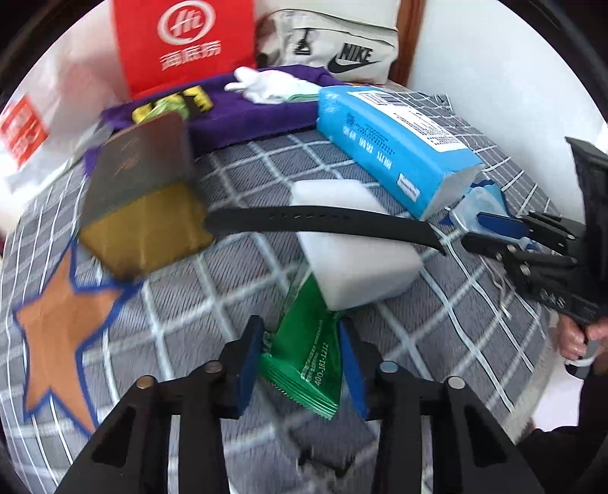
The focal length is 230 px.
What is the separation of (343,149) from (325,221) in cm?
14.1

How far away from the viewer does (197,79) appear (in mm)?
268

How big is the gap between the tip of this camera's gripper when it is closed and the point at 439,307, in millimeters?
94

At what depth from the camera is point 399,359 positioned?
0.118 meters

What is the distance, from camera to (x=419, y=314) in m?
0.132

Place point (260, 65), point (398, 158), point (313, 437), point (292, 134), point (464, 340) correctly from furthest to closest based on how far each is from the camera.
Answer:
1. point (260, 65)
2. point (292, 134)
3. point (398, 158)
4. point (464, 340)
5. point (313, 437)

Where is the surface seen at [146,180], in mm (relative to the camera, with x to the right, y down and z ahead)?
(-78, -43, 95)

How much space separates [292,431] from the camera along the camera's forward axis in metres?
0.096

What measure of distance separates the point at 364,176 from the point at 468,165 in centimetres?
9.6

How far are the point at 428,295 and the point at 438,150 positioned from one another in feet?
0.357

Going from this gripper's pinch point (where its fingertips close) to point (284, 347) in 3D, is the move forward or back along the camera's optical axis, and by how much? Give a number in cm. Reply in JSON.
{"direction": "back", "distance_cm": 2.4}

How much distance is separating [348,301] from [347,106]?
0.561ft

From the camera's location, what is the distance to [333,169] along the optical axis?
198 mm

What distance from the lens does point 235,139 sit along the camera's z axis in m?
0.203

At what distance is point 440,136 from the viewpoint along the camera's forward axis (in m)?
0.154

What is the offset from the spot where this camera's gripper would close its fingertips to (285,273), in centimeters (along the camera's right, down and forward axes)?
(-0.9, -2.9, 1.2)

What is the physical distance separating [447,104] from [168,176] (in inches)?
26.57

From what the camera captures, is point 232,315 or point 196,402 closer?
point 196,402

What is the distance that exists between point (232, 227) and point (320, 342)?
73 mm

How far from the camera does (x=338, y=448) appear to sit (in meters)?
0.092

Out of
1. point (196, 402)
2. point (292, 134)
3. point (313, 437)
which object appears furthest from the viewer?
point (292, 134)

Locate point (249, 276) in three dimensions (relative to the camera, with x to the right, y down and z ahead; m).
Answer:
(-0.031, 0.007, 0.139)

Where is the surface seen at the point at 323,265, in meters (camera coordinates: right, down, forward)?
(0.011, 0.001, 0.111)

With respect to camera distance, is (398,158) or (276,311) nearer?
(276,311)

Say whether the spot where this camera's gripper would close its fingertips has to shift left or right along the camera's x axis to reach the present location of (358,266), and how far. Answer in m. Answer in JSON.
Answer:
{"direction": "right", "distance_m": 0.027}

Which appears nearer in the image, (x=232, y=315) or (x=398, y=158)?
(x=232, y=315)

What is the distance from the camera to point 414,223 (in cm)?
11.8
